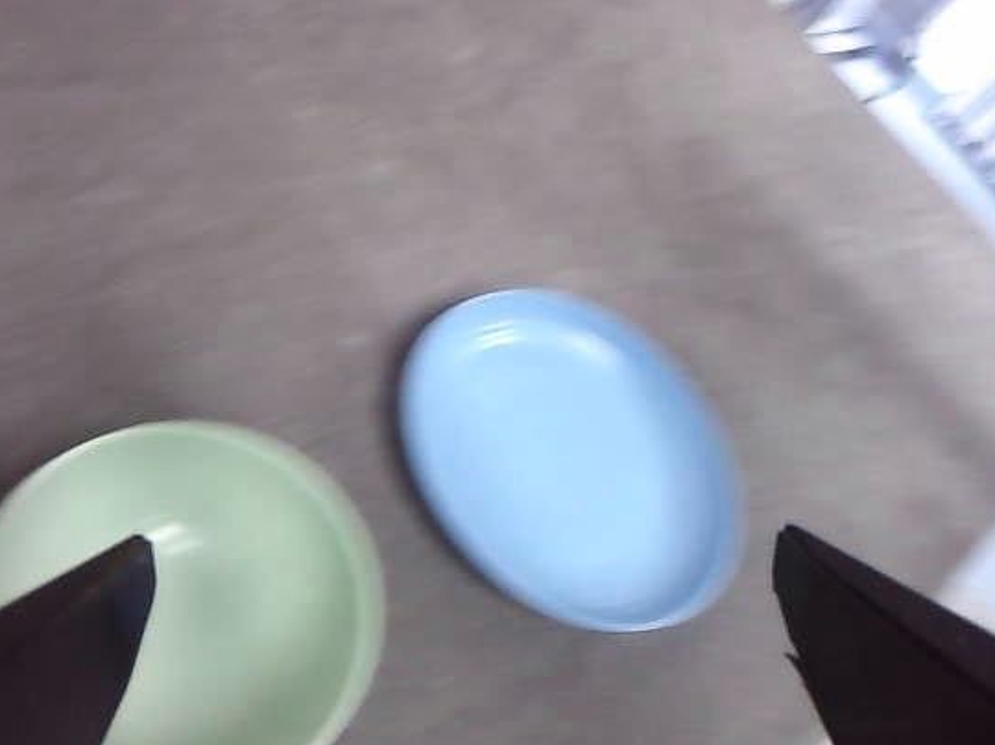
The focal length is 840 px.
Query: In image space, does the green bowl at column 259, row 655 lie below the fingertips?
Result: yes
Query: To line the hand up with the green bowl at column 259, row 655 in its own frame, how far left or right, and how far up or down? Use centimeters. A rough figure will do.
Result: left: 9 centimeters, down: 16 centimeters
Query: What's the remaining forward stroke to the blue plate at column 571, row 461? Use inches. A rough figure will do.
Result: approximately 12 inches
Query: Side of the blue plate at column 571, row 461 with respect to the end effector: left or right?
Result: right
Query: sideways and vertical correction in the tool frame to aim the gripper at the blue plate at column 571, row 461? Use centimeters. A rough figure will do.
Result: right: 6 centimeters, down: 15 centimeters
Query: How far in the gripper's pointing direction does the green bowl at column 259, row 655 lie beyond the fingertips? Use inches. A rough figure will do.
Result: approximately 7 inches
